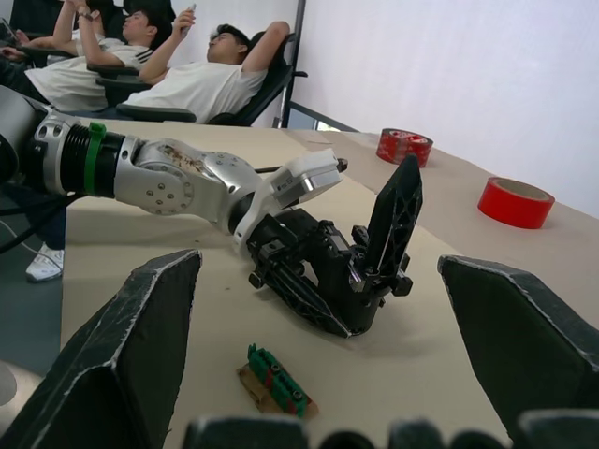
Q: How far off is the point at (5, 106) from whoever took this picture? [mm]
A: Around 261 millimeters.
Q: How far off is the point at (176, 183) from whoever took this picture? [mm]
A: Around 307 millimeters.
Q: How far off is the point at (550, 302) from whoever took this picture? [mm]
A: Around 69 millimeters.
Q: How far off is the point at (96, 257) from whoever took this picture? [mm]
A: Around 292 millimeters.
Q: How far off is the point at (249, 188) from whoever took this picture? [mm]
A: Around 317 millimeters.
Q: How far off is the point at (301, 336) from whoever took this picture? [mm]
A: Around 255 millimeters.
